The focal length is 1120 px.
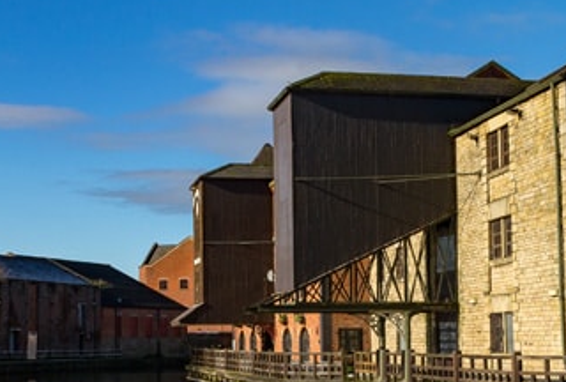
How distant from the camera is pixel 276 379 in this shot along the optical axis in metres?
35.3

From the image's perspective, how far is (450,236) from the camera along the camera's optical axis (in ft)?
105

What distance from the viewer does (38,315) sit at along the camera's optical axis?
70847 mm

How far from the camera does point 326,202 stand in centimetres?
3161

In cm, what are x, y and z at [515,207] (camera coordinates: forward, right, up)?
(2690, 551, -41)

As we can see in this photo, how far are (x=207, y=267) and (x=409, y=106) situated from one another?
16.5 metres

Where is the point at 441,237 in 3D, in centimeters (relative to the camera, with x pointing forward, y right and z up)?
(3254, 456, -136)

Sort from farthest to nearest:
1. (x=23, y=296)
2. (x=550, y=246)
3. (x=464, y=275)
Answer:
(x=23, y=296)
(x=464, y=275)
(x=550, y=246)

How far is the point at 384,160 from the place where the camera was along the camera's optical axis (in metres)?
31.8

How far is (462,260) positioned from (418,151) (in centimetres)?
347

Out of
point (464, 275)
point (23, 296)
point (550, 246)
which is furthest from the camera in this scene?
point (23, 296)

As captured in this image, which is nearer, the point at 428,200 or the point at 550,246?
the point at 550,246

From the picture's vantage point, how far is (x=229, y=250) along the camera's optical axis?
153ft

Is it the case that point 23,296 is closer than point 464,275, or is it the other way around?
point 464,275

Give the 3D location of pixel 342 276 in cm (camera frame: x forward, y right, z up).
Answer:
(3384, 179, -259)

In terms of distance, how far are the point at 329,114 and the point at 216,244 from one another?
1599cm

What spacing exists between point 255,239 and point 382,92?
1640cm

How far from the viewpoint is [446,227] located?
32.2 meters

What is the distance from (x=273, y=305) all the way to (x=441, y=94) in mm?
7581

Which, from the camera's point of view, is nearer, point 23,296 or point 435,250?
point 435,250

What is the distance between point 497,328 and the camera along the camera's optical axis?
28.1 meters

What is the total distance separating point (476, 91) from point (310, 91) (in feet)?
15.7

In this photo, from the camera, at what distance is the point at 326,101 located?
31813 mm
